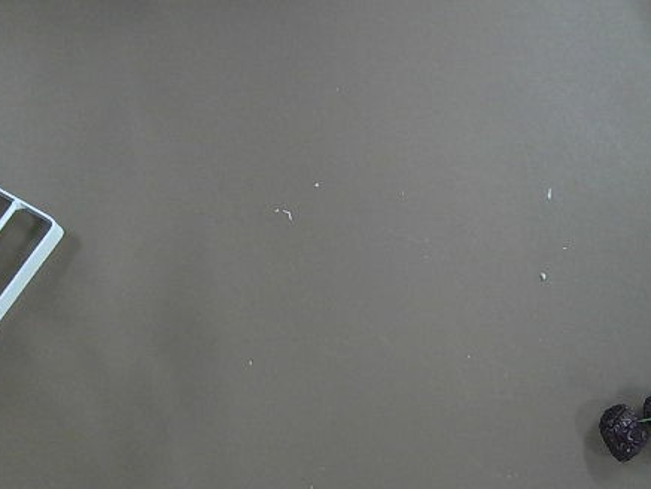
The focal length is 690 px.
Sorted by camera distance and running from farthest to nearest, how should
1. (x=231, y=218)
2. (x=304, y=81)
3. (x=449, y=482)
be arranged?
(x=304, y=81) > (x=231, y=218) > (x=449, y=482)

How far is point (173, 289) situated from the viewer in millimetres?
407

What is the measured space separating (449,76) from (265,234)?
0.161 meters

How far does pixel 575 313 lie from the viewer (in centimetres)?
40.7

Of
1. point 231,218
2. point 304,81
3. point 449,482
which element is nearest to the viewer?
point 449,482

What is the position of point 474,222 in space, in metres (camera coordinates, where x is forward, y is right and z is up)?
(0.424, 0.092, 0.013)

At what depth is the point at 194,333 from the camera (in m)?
0.399

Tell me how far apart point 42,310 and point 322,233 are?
16.3 centimetres

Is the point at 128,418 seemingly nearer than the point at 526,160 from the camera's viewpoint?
Yes

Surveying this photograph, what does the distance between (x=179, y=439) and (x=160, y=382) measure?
0.033m

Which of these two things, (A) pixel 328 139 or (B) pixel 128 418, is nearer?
(B) pixel 128 418

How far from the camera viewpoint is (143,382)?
0.389 metres

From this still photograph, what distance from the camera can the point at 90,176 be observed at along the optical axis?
428 mm

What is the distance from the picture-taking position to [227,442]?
1.245 feet

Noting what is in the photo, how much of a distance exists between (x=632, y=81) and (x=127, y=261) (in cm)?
34.7

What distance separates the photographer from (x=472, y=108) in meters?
0.450

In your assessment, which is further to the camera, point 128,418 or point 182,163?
point 182,163

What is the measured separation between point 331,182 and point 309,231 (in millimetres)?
35

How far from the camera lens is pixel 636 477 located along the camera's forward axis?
37.6 centimetres

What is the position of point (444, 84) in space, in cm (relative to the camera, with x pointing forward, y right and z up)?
(45.5, 7.8, 10.5)

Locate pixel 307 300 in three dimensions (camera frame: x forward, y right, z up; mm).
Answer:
(406, -10, -33)

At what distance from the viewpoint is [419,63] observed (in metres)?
0.460

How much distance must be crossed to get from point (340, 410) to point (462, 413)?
7.0cm
